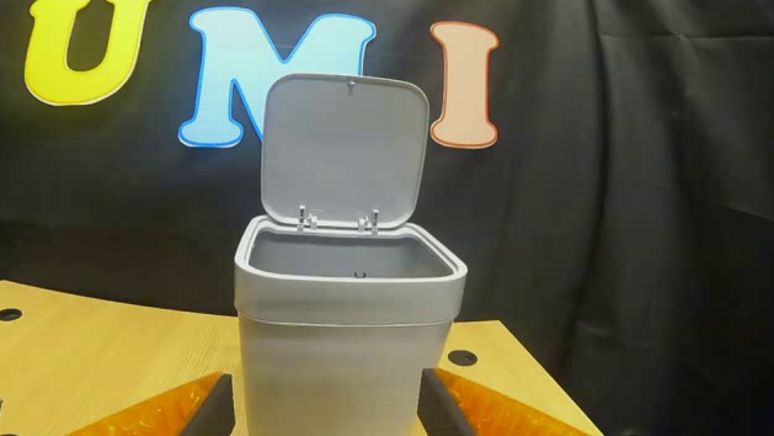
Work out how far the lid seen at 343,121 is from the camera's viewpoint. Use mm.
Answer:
437
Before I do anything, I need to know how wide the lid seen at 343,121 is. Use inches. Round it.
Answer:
8
